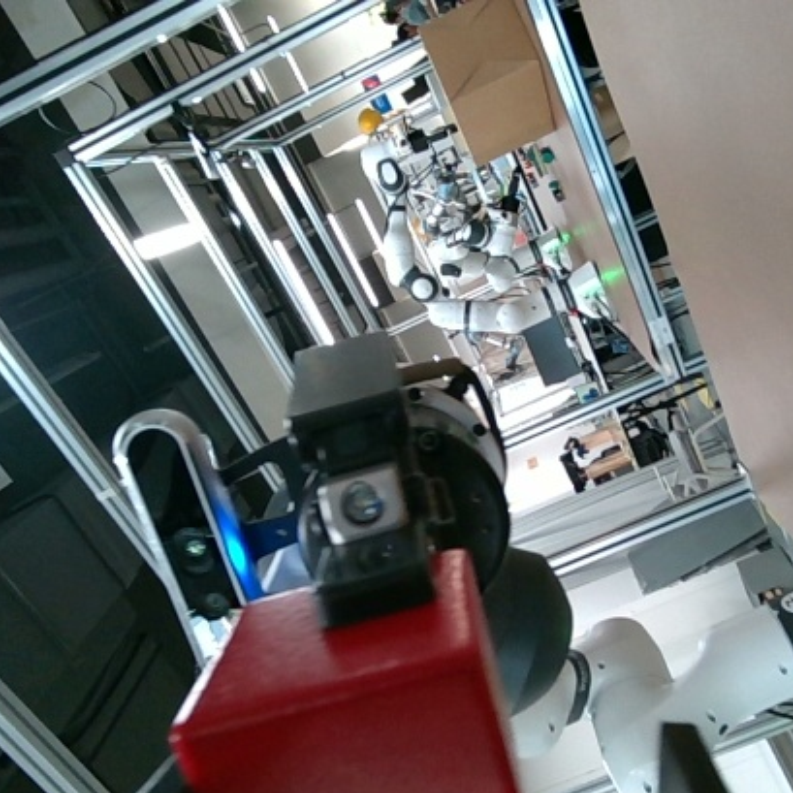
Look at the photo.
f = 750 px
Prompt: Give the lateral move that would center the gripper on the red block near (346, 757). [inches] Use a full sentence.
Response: The side offset from the fingertips to the red block near (346, 757) works out to 0.7 inches to the left.

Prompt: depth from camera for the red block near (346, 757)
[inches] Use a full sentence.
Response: The scene depth at the red block near (346, 757) is 4.9 inches.

